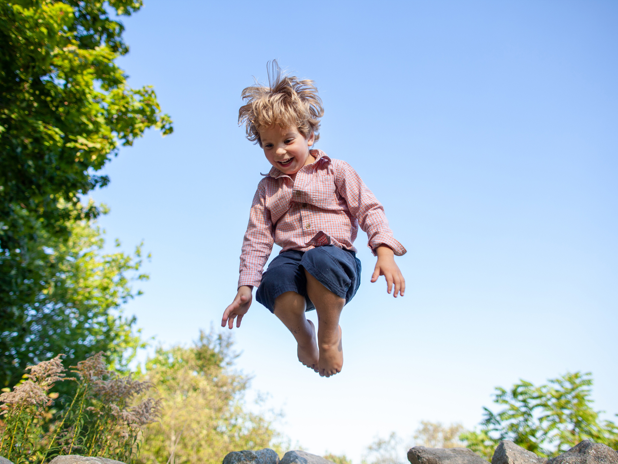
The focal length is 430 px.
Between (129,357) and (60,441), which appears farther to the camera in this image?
(129,357)

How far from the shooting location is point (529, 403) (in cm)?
427

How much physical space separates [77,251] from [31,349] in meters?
5.17

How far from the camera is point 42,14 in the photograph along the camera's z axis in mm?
4901

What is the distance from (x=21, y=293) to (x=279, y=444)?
34.7 ft

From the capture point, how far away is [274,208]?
285cm

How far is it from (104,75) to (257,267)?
479 cm

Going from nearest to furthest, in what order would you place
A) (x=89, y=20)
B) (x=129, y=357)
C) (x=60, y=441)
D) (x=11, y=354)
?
(x=60, y=441), (x=89, y=20), (x=11, y=354), (x=129, y=357)

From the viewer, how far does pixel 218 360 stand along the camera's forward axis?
1851 cm

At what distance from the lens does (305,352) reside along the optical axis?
9.29ft

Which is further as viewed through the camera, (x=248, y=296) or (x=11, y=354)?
(x=11, y=354)

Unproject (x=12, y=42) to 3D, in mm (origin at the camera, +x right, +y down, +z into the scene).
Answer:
(-3527, -2253, 5182)

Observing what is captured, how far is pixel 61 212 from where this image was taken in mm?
7324

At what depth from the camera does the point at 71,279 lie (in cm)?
1255

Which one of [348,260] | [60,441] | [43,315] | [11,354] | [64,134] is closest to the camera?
[348,260]

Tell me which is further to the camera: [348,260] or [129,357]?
[129,357]

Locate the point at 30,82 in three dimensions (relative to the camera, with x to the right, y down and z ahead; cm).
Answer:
(-360, -194, 563)

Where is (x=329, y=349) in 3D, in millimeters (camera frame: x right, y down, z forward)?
(127, 730, 2684)

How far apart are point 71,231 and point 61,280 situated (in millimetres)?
4817

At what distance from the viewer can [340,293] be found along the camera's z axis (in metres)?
2.42

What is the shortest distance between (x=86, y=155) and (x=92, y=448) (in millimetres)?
4189

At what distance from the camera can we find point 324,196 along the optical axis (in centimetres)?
274

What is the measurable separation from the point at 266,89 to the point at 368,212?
1.13 m
